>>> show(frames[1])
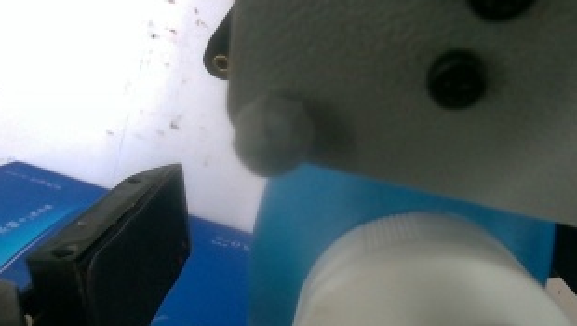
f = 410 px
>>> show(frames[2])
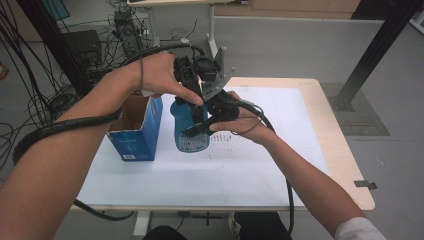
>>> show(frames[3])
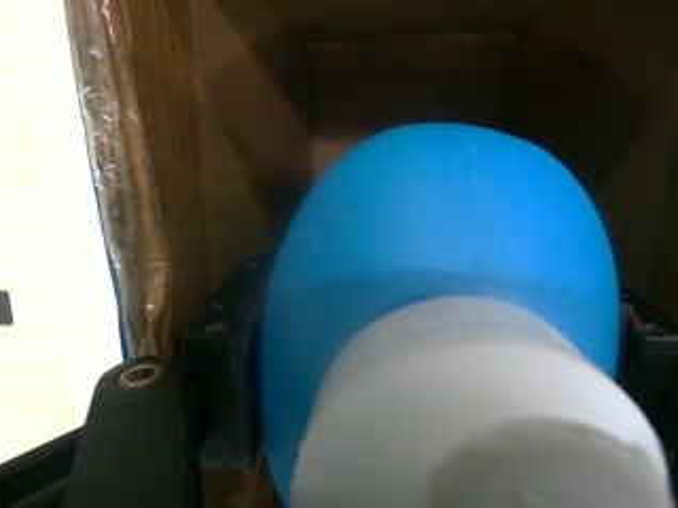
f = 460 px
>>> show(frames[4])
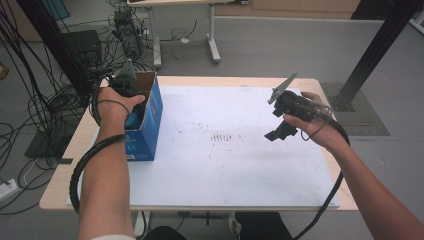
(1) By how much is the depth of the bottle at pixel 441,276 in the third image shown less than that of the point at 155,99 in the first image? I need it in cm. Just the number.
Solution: 29.0
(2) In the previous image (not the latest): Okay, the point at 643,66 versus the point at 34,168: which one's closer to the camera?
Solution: point at 643,66
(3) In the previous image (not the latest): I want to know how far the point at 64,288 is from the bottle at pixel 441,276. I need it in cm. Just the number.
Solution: 26.9
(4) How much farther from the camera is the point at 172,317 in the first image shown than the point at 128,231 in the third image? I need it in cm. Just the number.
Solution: 18.2
